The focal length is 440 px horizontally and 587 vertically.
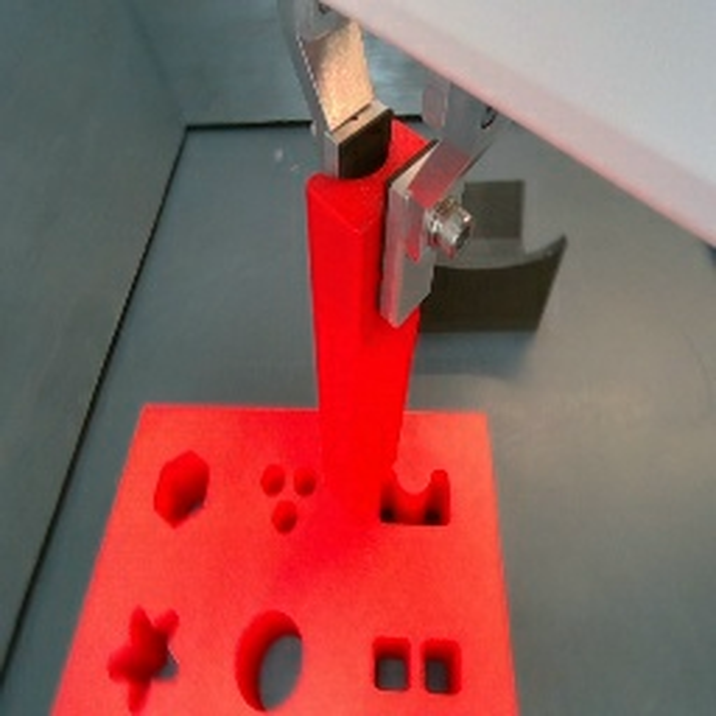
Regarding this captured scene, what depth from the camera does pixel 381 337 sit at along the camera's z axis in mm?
157

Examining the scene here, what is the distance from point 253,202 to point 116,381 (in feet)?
0.621

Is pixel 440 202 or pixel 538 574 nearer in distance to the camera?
pixel 440 202

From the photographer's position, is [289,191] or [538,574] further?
[289,191]

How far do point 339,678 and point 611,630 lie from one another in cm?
16.9

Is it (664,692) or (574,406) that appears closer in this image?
(664,692)

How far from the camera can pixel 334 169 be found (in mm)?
124

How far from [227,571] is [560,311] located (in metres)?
0.301

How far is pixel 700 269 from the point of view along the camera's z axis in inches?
14.89

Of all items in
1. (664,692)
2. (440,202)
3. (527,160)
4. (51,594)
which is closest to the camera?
(440,202)

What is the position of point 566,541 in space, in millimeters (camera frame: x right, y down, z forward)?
(142, 89, 286)

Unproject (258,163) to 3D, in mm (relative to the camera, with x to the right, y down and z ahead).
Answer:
(-101, -164, 483)

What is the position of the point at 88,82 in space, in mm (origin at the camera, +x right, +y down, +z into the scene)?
(-245, -196, 406)

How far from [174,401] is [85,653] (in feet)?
0.508

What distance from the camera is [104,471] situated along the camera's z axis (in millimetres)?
328

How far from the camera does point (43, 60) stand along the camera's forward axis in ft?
1.216

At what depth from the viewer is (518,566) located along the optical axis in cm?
28.1

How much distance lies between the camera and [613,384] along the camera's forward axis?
1.097ft

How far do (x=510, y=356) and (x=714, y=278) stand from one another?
0.193 meters

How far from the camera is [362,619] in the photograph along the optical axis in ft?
0.743

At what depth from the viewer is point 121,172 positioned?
0.423 metres

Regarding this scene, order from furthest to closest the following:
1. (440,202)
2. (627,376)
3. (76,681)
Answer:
(627,376)
(76,681)
(440,202)

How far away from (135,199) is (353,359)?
1.219ft
